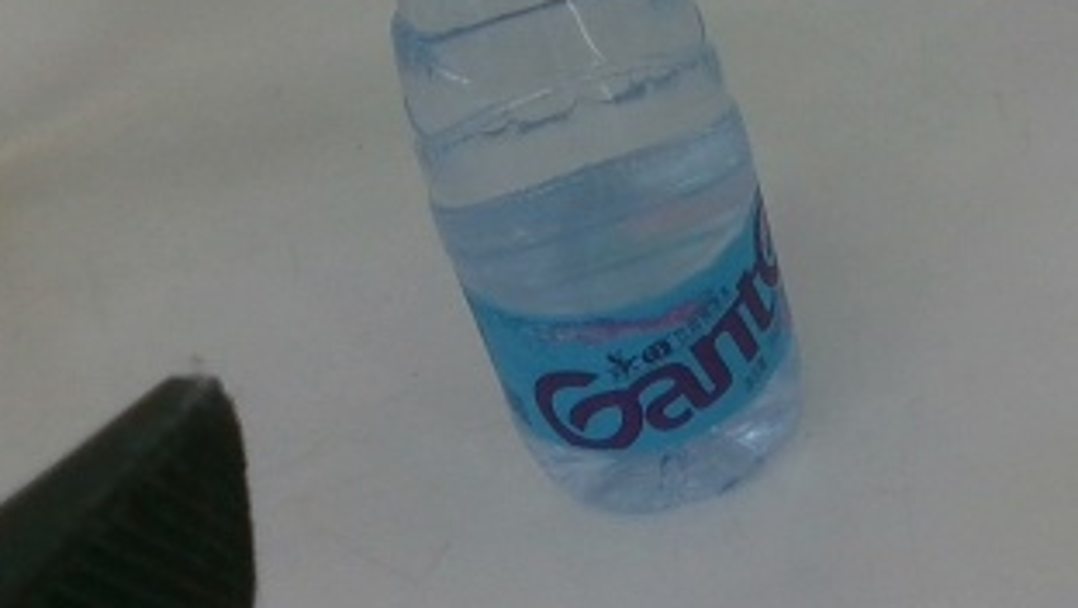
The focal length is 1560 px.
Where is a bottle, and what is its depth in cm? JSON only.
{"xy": [575, 115], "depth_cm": 28.2}
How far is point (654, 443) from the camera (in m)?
0.312
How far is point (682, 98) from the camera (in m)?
0.291
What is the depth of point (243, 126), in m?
0.515
